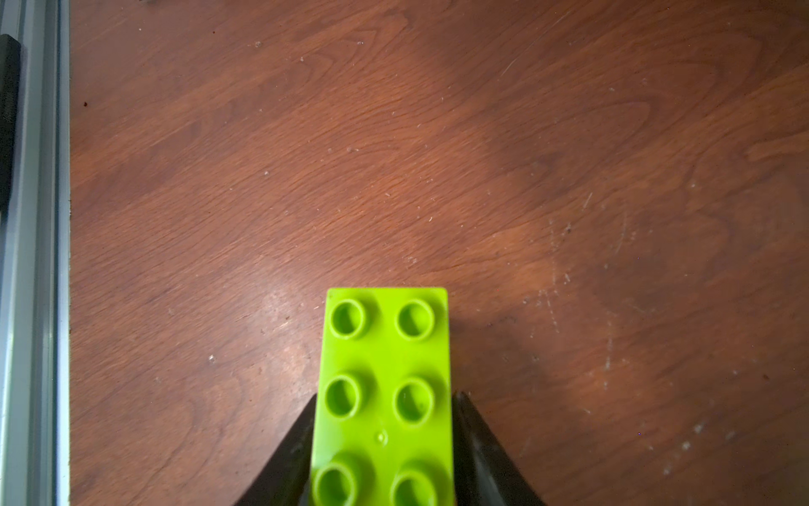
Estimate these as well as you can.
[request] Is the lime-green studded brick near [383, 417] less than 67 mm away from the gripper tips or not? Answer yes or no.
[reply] Yes.
